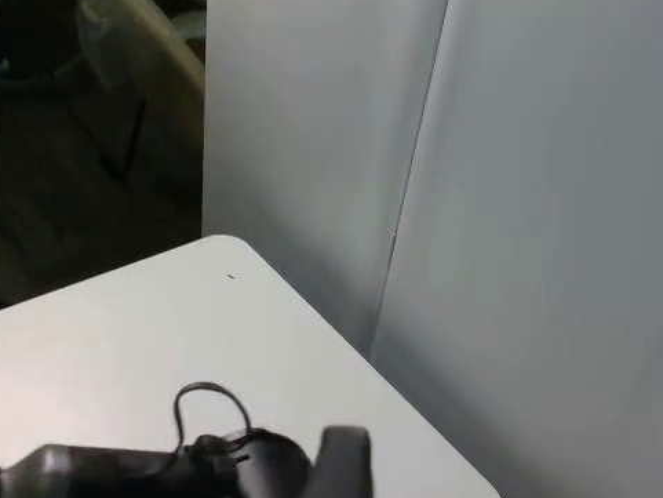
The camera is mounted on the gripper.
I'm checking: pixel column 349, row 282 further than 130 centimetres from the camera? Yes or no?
No
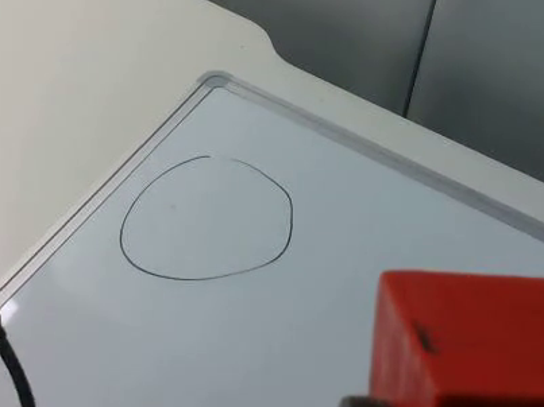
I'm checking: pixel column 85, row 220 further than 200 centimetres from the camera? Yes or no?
No
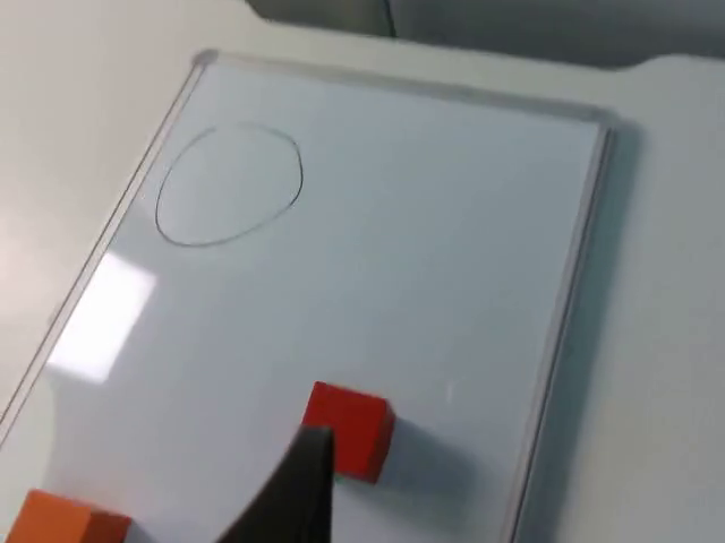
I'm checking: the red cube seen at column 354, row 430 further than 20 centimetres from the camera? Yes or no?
Yes
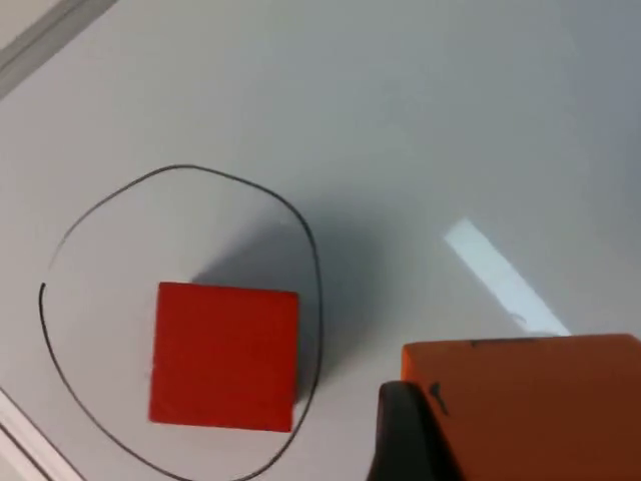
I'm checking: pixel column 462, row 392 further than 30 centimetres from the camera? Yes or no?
No
